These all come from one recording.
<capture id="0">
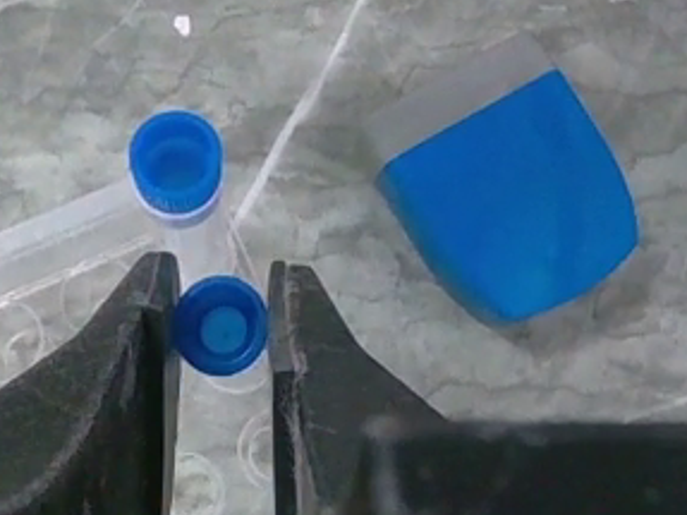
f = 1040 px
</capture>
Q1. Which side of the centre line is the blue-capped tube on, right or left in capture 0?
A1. left

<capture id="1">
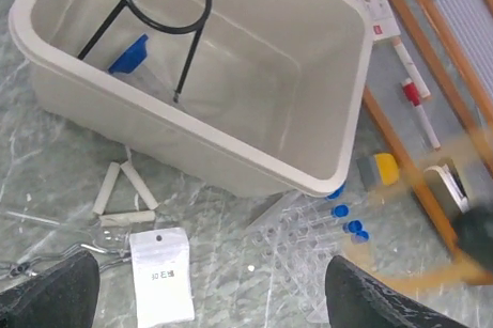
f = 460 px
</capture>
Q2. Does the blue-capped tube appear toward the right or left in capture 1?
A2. left

